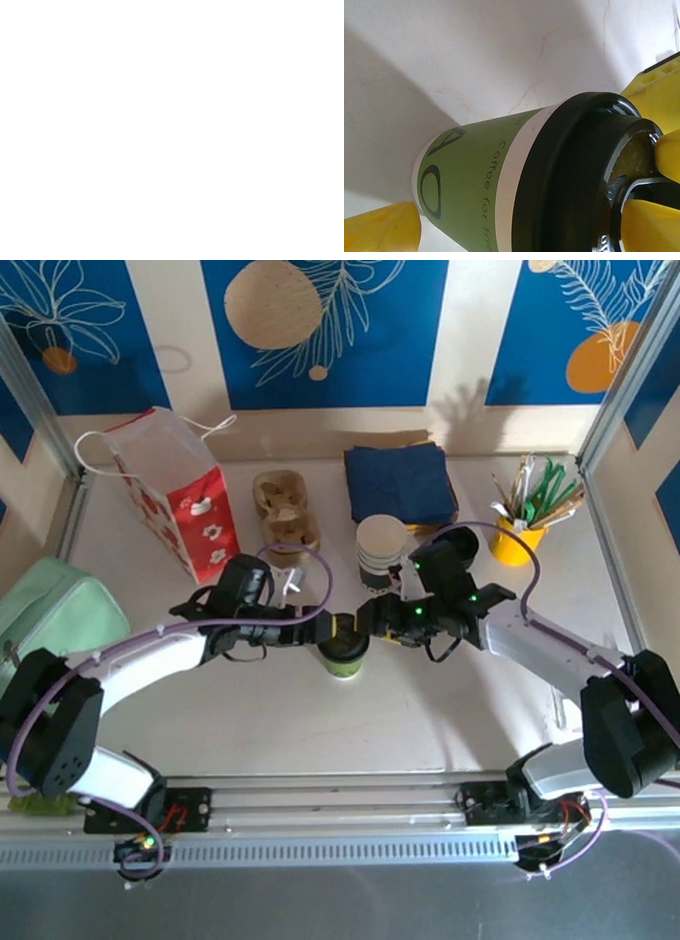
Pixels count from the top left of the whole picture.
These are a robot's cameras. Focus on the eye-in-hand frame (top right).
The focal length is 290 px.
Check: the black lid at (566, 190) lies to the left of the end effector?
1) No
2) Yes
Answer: 1
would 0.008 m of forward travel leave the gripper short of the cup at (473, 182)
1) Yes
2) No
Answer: 1
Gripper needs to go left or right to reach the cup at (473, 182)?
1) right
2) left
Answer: 2
